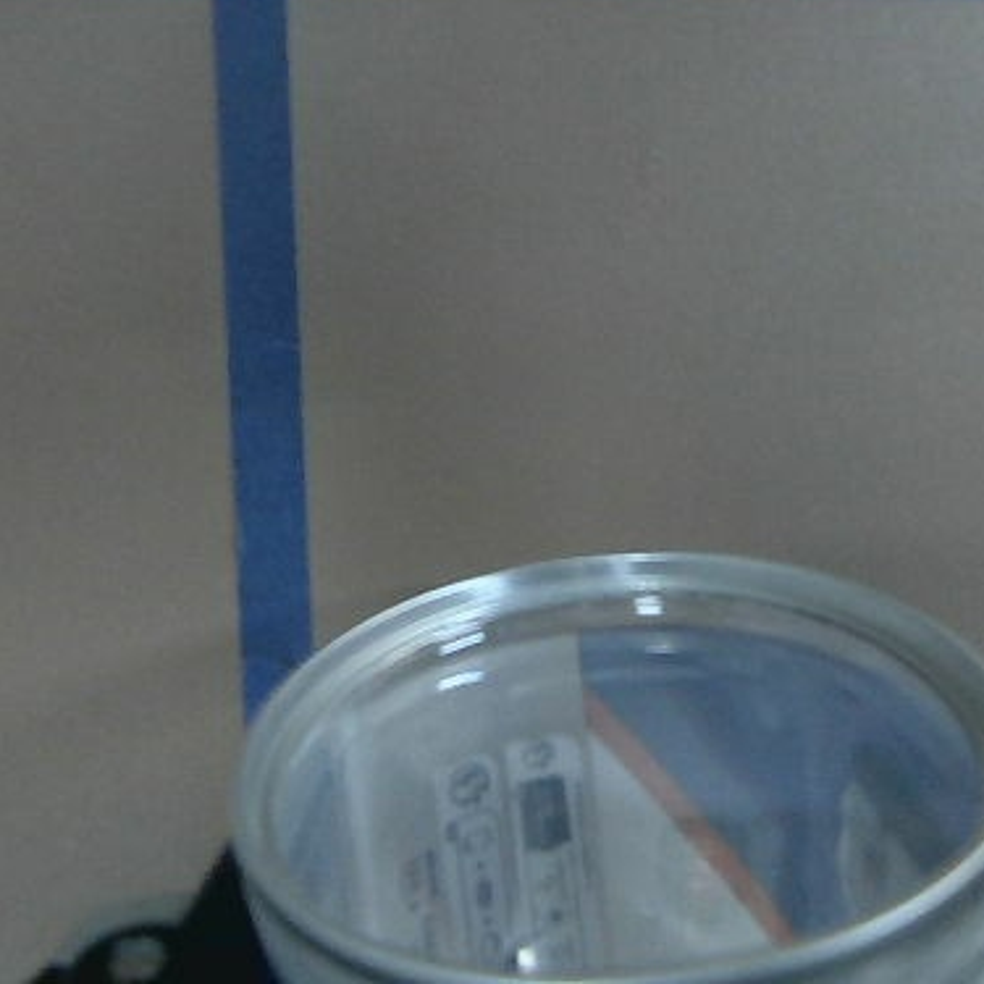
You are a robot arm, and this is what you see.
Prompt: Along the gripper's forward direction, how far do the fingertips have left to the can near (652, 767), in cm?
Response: About 1.6 centimetres, forward only.

